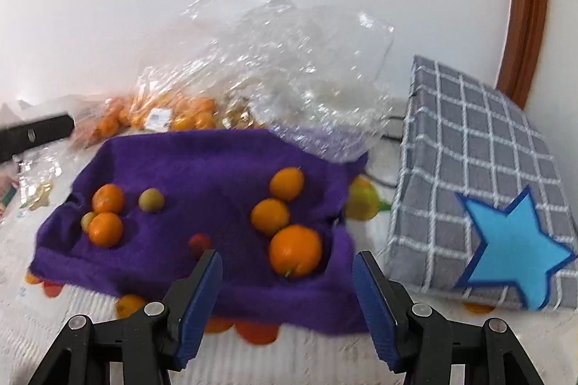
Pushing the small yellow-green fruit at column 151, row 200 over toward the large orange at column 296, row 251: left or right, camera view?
Right

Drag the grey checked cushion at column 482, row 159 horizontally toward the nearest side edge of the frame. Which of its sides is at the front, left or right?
Right

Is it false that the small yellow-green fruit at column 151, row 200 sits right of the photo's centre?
Yes

